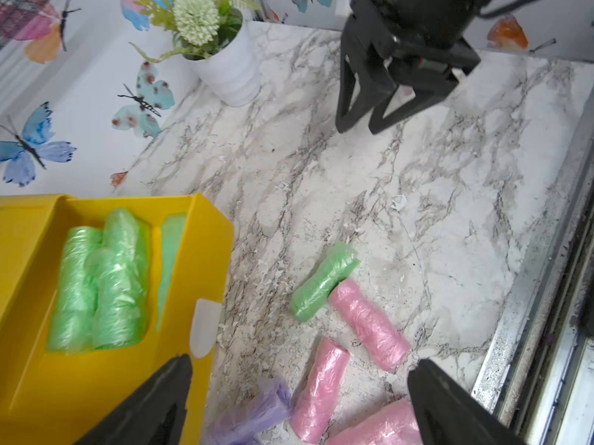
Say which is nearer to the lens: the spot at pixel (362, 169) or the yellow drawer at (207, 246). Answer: the yellow drawer at (207, 246)
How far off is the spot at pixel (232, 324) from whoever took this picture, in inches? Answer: 14.4 in
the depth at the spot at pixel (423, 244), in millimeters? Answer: 333 mm
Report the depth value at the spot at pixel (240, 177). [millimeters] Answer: 465 mm
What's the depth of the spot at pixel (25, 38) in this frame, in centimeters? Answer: 38.2 cm
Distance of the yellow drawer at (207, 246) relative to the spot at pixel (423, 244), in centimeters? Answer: 27.5 cm
